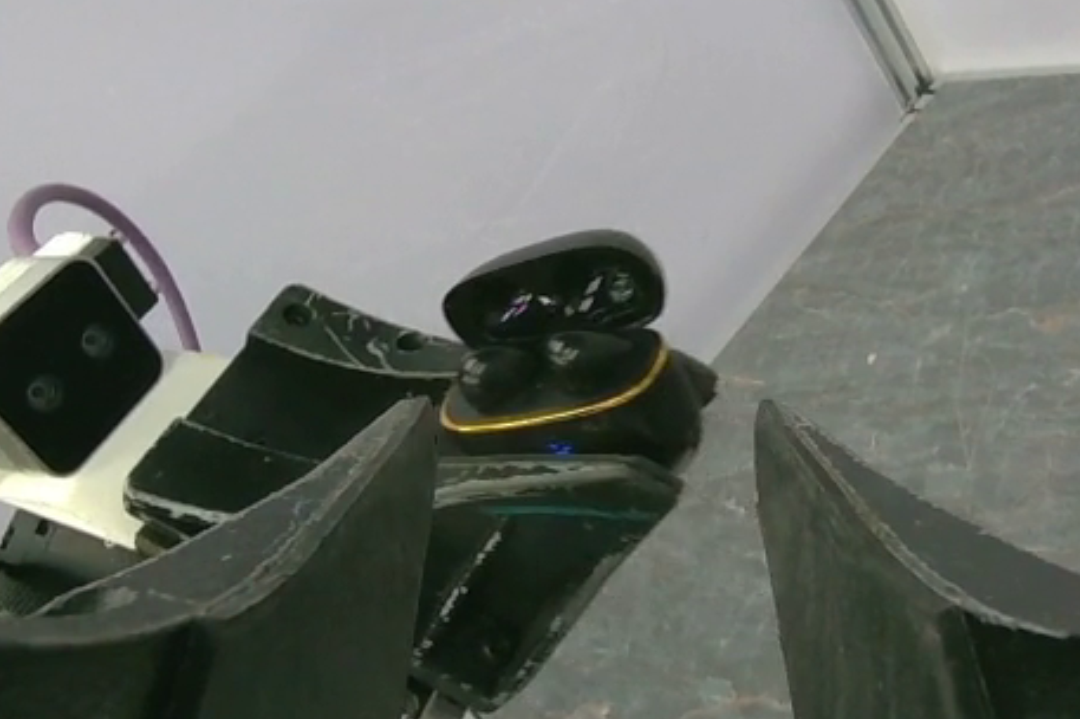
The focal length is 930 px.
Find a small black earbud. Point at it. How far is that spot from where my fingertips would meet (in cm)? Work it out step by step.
Where the fingertips would meet: at (595, 424), depth ~ 14.9 cm
Small black earbud: at (495, 374), depth ~ 19.1 cm
Ahead = object depth - fingertip depth = 19.1 - 14.9 = 4.2 cm
Right of the fingertips ~ -2.1 cm
Down from the fingertips ~ -0.4 cm
Total distance = sqrt(ahead**2 + right**2 + down**2) = sqrt(4.2**2 + (-2.1)**2 + (-0.4)**2) = 4.7 cm
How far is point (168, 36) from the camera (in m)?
0.618
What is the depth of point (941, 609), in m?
0.070
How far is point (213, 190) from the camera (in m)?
0.646
